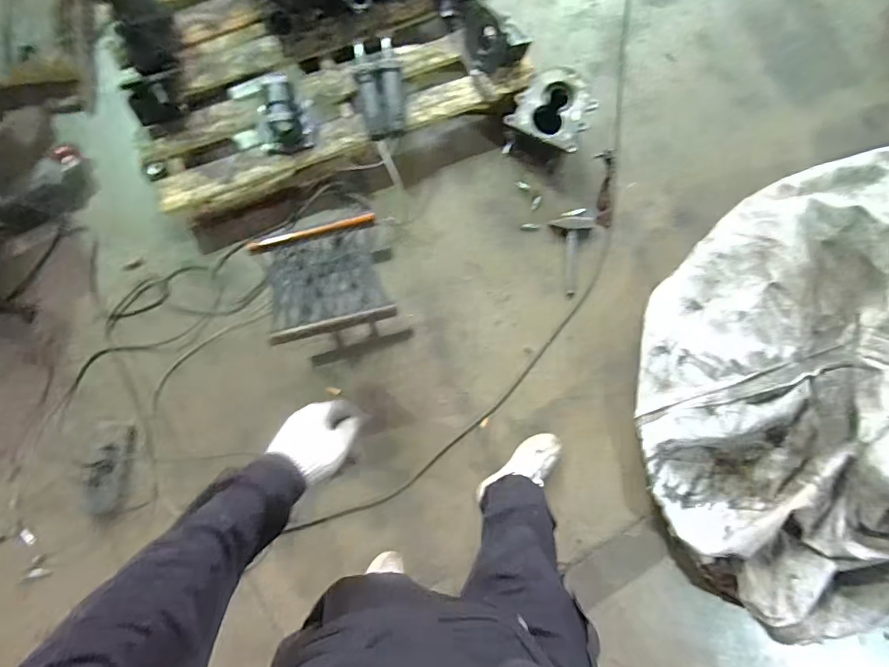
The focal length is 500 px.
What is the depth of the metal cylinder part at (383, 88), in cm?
133.6
